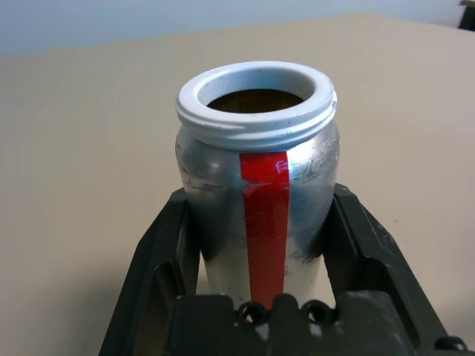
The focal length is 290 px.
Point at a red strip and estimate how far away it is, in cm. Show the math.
Position in the image: (264, 170)
Endpoints: (245, 231), (287, 228)
Apparent size = √((287 − 245)² + (231 − 228)²) = 42 px
Real size ≈ 1.2 cm
Distance = focal length × real size ÷ apparent size = 290 × 1.2 ÷ 42 = 8.3 cm
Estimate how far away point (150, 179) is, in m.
0.246
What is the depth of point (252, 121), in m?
0.073
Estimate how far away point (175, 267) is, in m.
0.079
